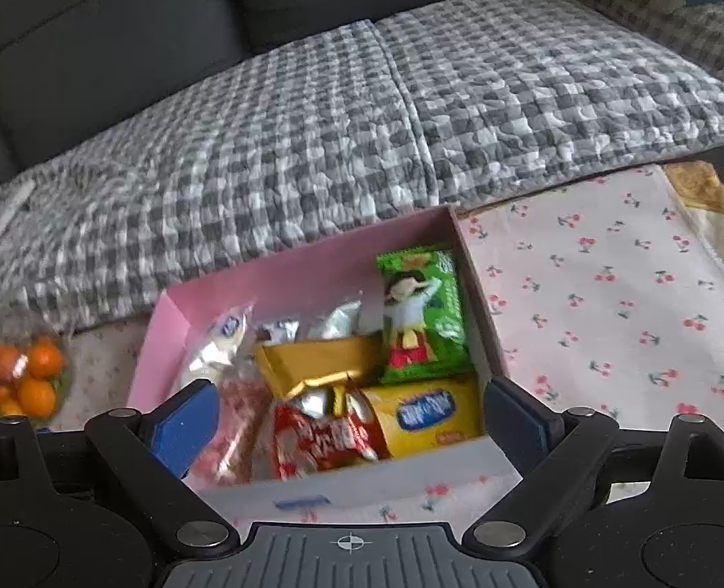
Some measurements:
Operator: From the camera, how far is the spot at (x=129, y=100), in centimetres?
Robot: It's about 81.1 centimetres away.
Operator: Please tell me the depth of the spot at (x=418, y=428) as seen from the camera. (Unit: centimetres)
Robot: About 27.3 centimetres from the camera.
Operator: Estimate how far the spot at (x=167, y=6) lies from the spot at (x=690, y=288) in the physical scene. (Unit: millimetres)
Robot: That's roughly 890 millimetres.
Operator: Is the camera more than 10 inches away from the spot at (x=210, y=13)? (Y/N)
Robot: Y
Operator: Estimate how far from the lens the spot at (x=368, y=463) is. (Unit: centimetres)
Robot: The spot at (x=368, y=463) sits about 24.9 centimetres away.
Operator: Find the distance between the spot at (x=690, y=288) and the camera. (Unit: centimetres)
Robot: It's 29.4 centimetres away.
